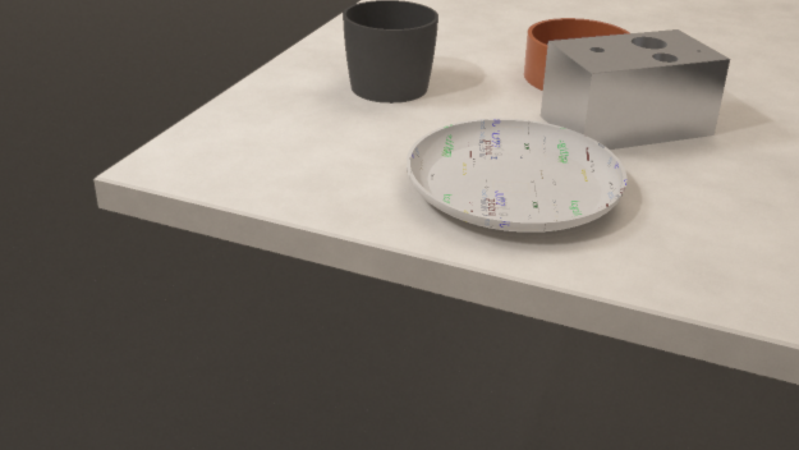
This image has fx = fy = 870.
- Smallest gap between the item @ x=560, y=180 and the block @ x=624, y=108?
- 0.5 cm
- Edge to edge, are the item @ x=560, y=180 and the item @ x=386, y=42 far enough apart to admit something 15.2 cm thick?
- no
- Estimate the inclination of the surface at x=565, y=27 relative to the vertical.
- 0°
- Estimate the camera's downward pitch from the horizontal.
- 32°
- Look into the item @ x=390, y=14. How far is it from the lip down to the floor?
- 7.0 cm
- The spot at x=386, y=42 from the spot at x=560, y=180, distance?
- 21.3 cm
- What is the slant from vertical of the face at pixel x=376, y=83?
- 8°
